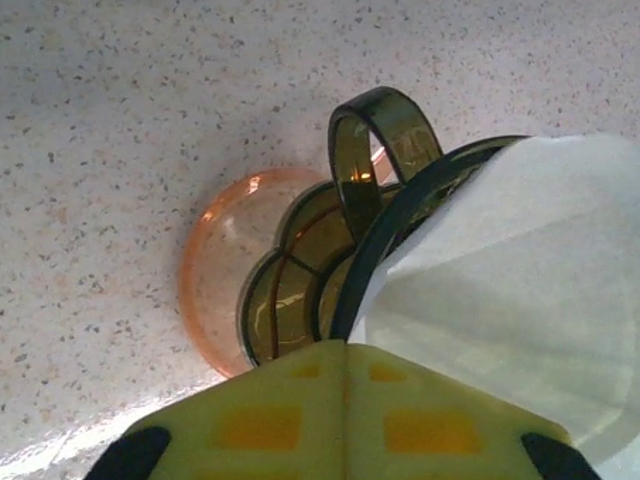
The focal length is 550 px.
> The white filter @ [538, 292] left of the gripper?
no
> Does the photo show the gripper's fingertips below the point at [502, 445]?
No.
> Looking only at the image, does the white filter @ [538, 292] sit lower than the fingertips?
No.
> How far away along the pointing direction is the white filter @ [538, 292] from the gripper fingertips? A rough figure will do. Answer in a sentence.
Counting only the direction the gripper points, the white filter @ [538, 292] is ahead of the jaw tips by 5 centimeters.
